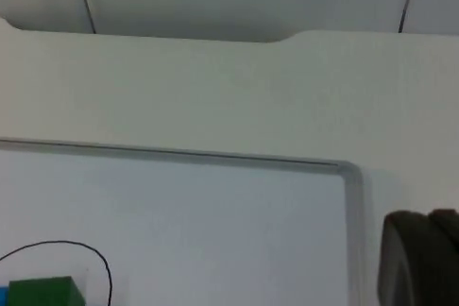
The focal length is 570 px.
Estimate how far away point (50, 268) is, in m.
0.506
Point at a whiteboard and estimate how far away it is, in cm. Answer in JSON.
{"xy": [191, 229], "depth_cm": 52.2}
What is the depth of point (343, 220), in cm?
51.7
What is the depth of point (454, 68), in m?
0.641
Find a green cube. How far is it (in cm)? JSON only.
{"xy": [52, 291], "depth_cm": 43.9}
